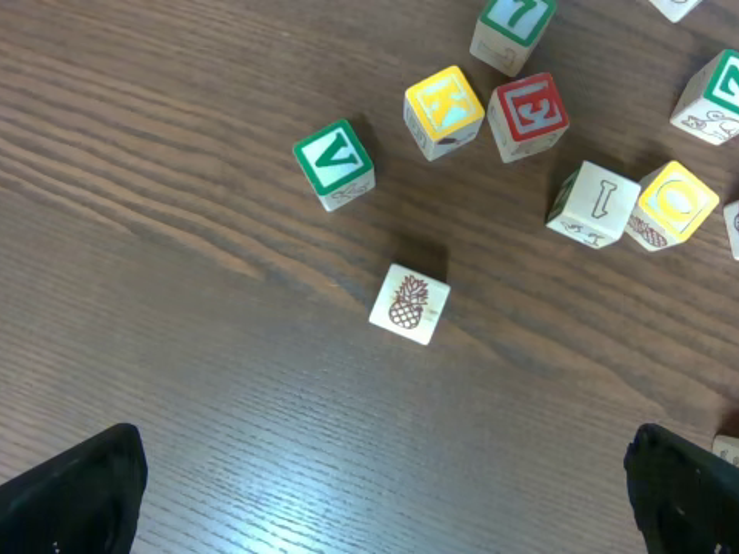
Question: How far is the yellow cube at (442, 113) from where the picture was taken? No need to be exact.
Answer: 24 cm

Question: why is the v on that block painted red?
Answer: it's not red, the v is green

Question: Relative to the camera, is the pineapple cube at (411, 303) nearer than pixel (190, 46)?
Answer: Yes

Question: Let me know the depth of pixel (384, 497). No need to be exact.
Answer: 25 cm

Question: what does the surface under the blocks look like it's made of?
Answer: it looks like dark brown wood with visible grain.

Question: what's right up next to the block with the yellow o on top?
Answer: a block with a white top

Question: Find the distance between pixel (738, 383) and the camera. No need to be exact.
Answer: 25 cm

